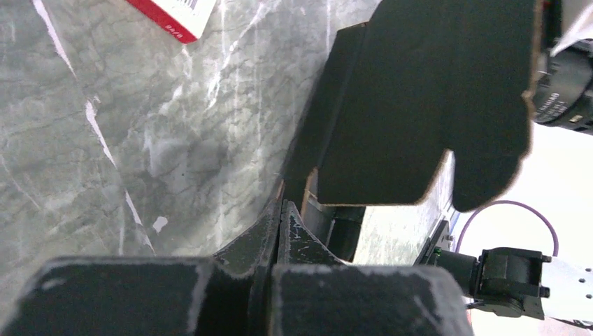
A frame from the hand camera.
<question>Give the depth of the point at (172,142) relative to the camera.</question>
<answer>15.2 cm</answer>
<question>whether the point at (538,312) is farther from the viewer than the point at (124,39)
(Y/N)</question>
<answer>Y</answer>
<question>How far does the box near (420,90) lie from the point of view of this shot?</question>
<answer>14.8 cm</answer>
<question>quick check: the point at (293,51) or the point at (71,117) closer to cam?</question>
<answer>the point at (71,117)</answer>
<question>If you measured from the camera, would the point at (285,152) or the point at (390,203) be closer?</question>
<answer>the point at (390,203)</answer>
<question>Roughly how far is the box near (420,90) from the point at (124,39) in the actual scene?</question>
<answer>13.9 cm</answer>
